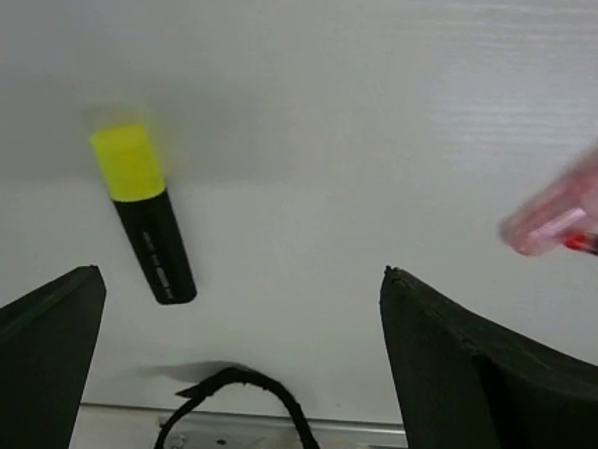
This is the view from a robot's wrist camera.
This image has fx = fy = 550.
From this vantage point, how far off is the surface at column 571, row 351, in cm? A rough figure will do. 33cm from the camera.
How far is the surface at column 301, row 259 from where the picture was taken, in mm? Depth: 294mm.
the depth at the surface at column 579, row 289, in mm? 305mm, roughly.
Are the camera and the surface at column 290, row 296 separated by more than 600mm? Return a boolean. false
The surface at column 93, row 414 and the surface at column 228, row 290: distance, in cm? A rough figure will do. Best guess: 15cm.
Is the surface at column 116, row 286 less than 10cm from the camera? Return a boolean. false
